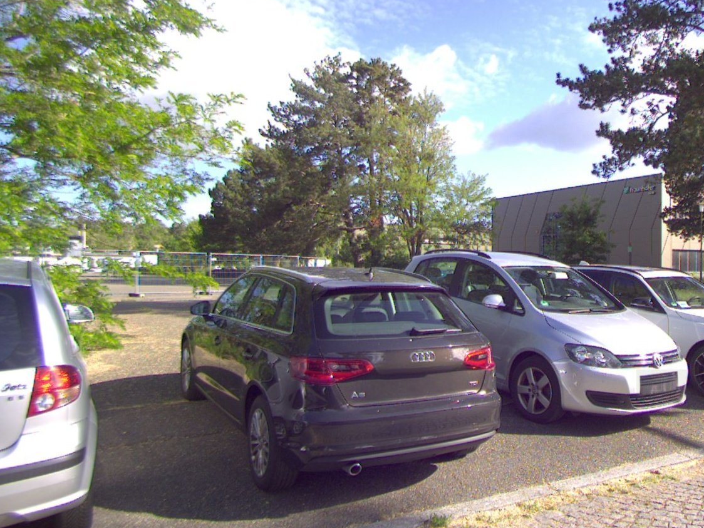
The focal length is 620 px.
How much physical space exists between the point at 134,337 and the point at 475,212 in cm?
3551

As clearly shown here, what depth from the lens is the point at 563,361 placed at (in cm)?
554

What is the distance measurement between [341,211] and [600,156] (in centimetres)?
3262

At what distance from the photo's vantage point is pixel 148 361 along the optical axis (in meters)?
8.47

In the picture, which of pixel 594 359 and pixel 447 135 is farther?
pixel 447 135

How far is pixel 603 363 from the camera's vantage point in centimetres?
533

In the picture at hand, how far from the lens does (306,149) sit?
54787mm

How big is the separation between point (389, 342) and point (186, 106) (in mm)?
6244

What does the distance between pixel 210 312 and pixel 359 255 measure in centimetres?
4107

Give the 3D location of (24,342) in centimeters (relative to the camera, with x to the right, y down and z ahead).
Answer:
(-157, 37, 332)

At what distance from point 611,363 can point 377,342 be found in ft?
8.55

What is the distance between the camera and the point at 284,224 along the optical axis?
177 ft

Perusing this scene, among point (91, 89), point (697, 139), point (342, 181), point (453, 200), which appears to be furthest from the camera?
point (342, 181)

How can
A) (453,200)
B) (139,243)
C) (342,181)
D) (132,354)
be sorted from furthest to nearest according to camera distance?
(342,181) → (453,200) → (139,243) → (132,354)

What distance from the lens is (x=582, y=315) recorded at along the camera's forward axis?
5.81 m

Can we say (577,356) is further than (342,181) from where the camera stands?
No

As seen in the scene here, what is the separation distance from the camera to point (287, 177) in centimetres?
4991

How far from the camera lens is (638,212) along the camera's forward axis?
5657 centimetres

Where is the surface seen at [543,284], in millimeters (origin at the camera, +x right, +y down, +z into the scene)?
(2489, 255, 7763)

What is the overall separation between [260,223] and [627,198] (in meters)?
35.1

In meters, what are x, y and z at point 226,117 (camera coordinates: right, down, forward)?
(-2.19, -2.52, 11.52)

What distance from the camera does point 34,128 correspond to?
338 inches

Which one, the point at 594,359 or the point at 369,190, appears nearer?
the point at 594,359
